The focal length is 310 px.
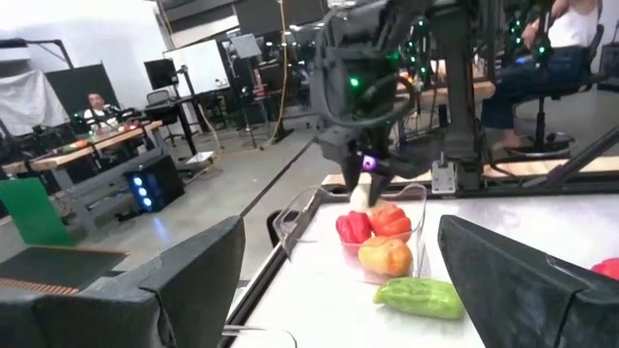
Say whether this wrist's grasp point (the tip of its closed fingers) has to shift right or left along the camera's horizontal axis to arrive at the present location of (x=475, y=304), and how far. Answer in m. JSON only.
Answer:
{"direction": "right", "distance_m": 0.035}

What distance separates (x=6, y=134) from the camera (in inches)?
118.70

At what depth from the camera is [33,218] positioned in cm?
292.1

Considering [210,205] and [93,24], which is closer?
[210,205]

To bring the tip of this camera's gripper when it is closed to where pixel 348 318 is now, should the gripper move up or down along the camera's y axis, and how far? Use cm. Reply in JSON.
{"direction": "down", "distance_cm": 19.4}

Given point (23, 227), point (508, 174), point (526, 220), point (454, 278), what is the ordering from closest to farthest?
1. point (454, 278)
2. point (526, 220)
3. point (508, 174)
4. point (23, 227)

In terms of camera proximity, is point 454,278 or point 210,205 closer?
point 454,278

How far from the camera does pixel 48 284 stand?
2.363m

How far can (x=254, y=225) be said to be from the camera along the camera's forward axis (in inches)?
99.32

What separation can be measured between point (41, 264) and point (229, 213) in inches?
66.42

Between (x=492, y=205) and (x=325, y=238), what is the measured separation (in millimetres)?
361

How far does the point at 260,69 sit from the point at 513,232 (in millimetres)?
4055

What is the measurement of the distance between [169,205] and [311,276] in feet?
10.359

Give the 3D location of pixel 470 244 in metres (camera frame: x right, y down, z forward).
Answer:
(0.044, 0.019, 0.087)

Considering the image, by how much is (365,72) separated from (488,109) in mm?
2404

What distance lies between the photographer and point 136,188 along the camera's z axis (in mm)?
3164

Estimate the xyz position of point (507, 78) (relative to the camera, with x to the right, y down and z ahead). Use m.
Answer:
(1.357, -0.685, 2.163)

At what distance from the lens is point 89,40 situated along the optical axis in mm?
4207

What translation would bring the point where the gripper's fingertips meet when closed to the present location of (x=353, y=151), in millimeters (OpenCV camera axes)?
(46, -54, 321)

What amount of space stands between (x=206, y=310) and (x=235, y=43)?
191.09 inches

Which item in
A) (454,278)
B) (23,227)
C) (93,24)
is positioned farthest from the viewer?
(93,24)

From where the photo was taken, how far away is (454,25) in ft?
1.789

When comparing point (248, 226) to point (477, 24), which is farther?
point (248, 226)

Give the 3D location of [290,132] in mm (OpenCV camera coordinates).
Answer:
(-360, -718, 5112)

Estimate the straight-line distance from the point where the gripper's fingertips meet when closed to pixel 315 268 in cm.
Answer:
50.4

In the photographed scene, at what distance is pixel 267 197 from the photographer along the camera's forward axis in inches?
117.18

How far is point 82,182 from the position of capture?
2.917 metres
